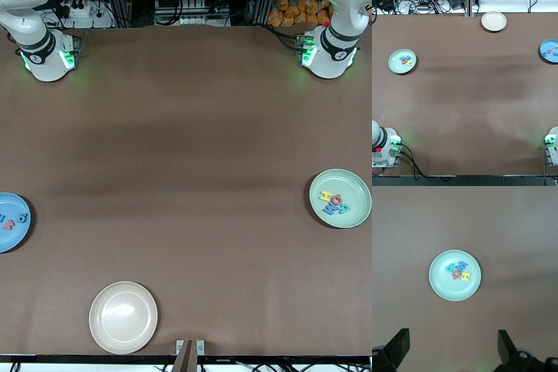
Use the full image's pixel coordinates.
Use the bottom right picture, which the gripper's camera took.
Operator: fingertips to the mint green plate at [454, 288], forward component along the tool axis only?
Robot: Approximately 0.446 m
